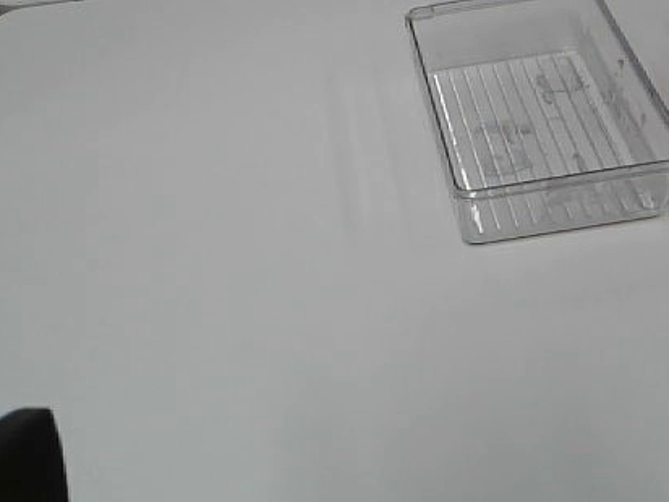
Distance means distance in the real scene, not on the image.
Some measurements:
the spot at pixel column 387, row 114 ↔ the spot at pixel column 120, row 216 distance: 0.192 m
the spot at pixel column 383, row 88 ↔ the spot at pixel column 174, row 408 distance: 0.280 m
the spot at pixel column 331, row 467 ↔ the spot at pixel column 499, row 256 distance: 0.160 m
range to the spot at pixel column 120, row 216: 0.521 m
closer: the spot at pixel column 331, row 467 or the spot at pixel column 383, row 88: The spot at pixel column 331, row 467
